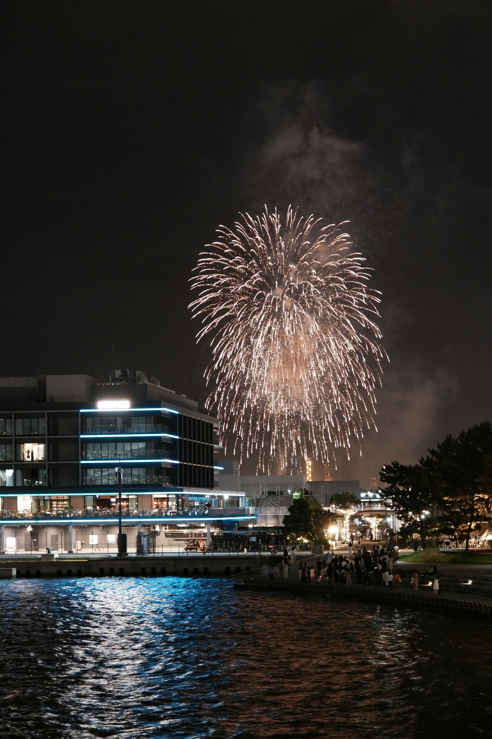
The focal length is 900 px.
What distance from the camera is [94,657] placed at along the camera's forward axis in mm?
49031

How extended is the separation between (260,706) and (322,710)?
8.72ft

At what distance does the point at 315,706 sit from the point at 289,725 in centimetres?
286

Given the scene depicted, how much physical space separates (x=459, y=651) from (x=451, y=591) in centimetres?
1610

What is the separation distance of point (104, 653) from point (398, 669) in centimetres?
1725

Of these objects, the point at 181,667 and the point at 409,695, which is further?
the point at 181,667

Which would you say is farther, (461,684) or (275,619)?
(275,619)

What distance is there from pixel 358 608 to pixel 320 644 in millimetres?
12948

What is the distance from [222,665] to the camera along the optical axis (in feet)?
150

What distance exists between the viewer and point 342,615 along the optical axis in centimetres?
5875

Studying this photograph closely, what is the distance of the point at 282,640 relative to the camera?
51688mm

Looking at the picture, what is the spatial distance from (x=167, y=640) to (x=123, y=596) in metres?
24.7

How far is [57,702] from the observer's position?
38969 millimetres

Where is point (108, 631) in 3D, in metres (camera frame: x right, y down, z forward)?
(-8.93, 16.93, 58.12)

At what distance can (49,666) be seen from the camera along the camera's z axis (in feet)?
155

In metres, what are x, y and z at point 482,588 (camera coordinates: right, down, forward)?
(15.09, 13.92, 57.25)

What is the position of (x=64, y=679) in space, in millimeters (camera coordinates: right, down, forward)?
(-8839, 15079, 43719)

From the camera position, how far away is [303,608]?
63781 mm

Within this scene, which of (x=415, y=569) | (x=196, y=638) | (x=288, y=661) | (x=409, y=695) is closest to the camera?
(x=409, y=695)

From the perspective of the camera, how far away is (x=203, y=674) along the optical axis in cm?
4350

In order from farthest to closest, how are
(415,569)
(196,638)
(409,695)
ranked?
(415,569) > (196,638) > (409,695)

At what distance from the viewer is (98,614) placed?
6606 centimetres
